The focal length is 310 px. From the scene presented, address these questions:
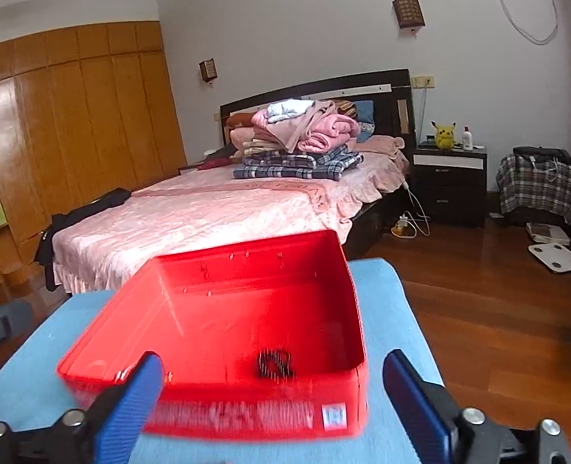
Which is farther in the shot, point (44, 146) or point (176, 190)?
point (44, 146)

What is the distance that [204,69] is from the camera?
9.638 ft

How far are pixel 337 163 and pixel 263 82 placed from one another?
1828 millimetres

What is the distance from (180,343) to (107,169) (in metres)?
3.292

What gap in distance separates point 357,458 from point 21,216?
130.35 inches

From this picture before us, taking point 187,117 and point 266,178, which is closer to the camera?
point 266,178

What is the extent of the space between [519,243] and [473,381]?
110.9cm

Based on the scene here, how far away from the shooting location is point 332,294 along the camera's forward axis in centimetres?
33.9

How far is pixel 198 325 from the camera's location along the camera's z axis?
0.335 meters

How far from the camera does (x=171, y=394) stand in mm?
166

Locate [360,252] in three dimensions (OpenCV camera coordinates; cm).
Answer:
(37.6, 10.1, 151.5)

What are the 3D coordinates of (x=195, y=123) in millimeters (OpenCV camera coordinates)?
(-1050, -1328, 3421)

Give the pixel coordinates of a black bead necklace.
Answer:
[275,363]

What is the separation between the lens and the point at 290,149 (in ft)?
4.269

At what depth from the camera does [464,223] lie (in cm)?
169.6

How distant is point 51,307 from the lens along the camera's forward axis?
1.778 m

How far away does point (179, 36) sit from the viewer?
3031mm

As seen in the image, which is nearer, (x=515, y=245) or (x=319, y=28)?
(x=515, y=245)
